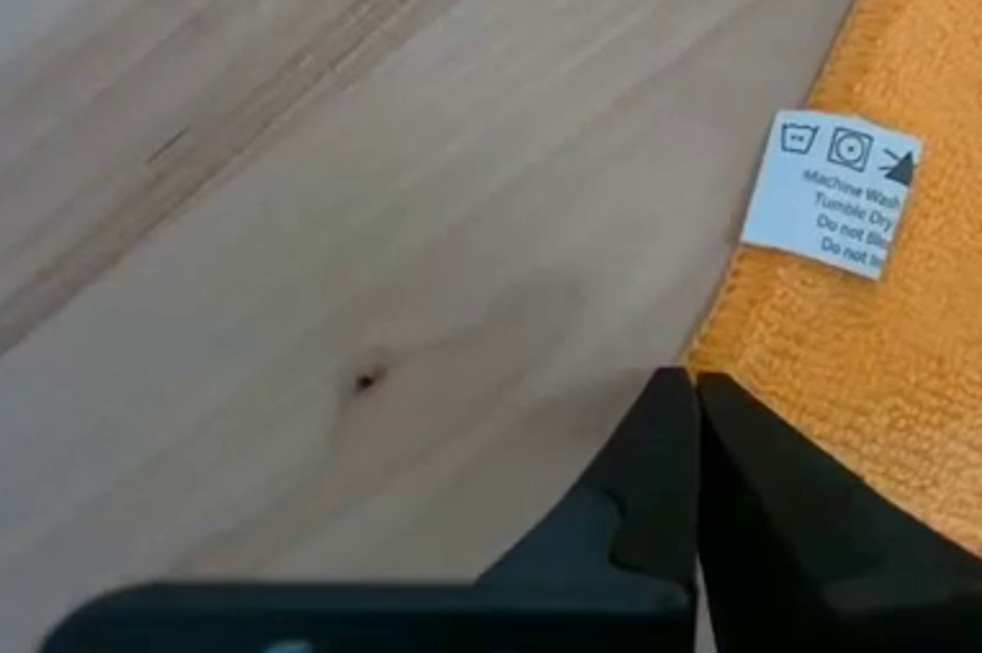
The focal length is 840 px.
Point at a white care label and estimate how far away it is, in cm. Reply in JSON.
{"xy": [834, 194], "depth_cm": 10.4}
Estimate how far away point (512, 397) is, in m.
0.094
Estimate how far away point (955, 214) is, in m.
0.112
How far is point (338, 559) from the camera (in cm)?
9.0
